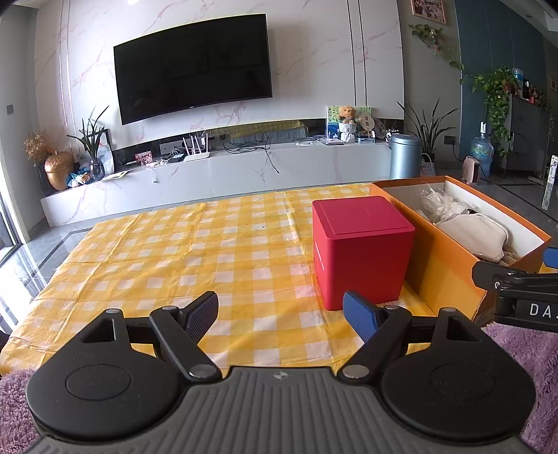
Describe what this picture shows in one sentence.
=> A robot gripper faces a table with a yellow and white checked cloth, a red block and an open box on it, in a room with a wall-mounted TV and several plants.
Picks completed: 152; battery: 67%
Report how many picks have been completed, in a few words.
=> 152 picks completed
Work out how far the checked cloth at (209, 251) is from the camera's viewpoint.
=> 0.50 m.
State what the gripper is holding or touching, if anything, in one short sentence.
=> The gripper doesn't appear to be holding anything.
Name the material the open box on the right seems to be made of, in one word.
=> Cardboard
